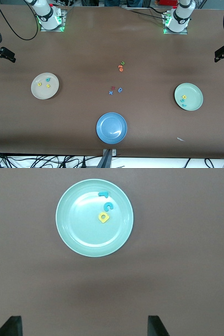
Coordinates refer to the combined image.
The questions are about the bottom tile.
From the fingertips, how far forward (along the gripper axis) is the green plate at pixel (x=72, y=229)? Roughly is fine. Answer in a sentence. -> In the gripper's forward direction, the gap from the tips to the green plate at pixel (x=72, y=229) measures 16 in.
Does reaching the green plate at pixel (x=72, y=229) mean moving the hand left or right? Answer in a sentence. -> Relative to the end effector, the green plate at pixel (x=72, y=229) falls on the left.
